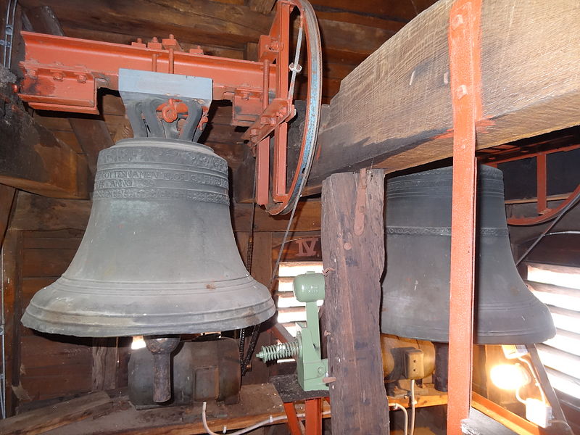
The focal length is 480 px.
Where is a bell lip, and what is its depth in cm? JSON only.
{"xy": [135, 328], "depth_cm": 163.6}
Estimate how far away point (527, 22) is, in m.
1.18
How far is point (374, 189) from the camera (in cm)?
205.2
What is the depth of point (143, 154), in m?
1.90
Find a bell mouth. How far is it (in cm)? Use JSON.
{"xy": [148, 307], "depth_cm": 168.3}
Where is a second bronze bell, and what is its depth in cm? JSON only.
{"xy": [433, 264], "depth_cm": 225.1}
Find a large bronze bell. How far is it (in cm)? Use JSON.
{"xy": [154, 251], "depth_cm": 183.9}
